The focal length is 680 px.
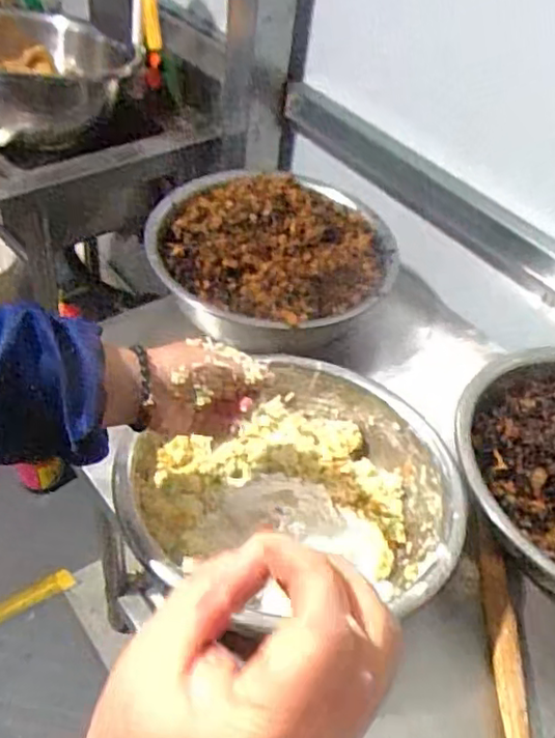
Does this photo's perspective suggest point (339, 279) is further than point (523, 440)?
Yes

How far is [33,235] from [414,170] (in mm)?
716

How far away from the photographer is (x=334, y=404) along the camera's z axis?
0.793 metres

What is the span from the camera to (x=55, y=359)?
48.2cm

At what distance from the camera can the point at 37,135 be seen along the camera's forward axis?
4.177 feet

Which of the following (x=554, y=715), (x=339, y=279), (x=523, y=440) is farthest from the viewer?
(x=339, y=279)

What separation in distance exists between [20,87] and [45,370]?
0.948 metres

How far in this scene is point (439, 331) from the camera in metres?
1.036

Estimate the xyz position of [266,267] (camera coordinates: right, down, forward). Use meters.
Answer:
(-0.015, -0.128, 0.883)

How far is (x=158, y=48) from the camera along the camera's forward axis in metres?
1.346

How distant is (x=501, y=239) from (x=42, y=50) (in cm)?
106.0

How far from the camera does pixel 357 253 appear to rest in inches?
37.06

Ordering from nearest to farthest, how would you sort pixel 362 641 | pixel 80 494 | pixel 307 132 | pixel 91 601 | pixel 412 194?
pixel 362 641 < pixel 412 194 < pixel 307 132 < pixel 91 601 < pixel 80 494

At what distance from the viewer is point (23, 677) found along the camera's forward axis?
1280 mm

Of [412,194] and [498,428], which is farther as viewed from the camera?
[412,194]

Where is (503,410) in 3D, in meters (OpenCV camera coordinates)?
(0.259, 0.049, 0.796)

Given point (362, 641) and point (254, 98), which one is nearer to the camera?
point (362, 641)

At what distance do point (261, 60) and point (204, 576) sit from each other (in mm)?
1230

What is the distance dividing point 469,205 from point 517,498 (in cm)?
49.4

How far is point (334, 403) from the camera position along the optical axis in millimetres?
792

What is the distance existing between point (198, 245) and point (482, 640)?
60.1cm

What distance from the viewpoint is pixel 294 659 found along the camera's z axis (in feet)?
0.637

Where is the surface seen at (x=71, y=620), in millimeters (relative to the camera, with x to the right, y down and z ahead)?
(-428, 521, 1362)
